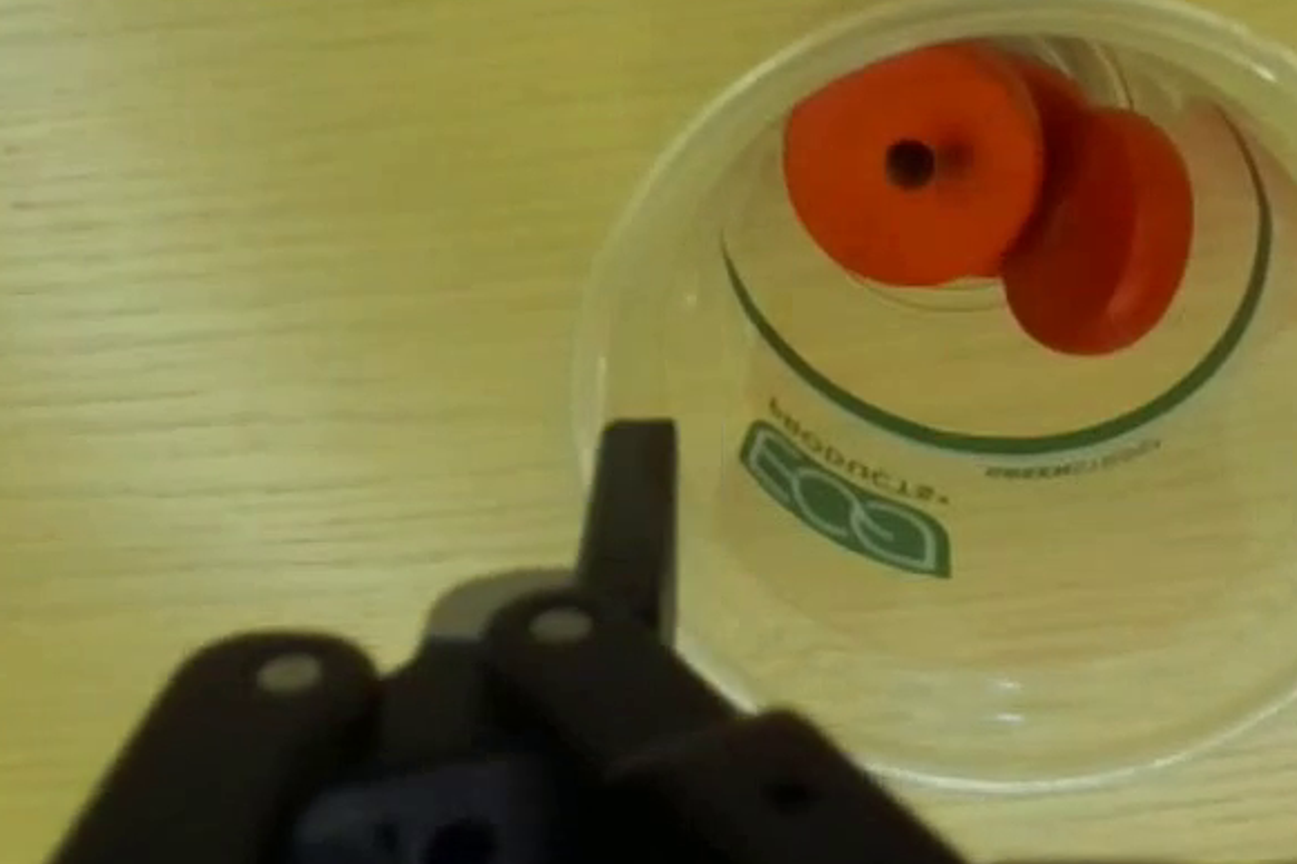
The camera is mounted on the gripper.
<question>longest dimension the red-orange disc seen at (1092, 273)
In cm, please. Leave out the unit.</question>
<answer>3.6</answer>
<question>check: width of the red-orange disc seen at (1092, 273) < 3.6 centimeters?</question>
<answer>yep</answer>
<question>depth of the red-orange disc seen at (1092, 273)
In cm, please. Leave out the unit.</question>
<answer>24.1</answer>
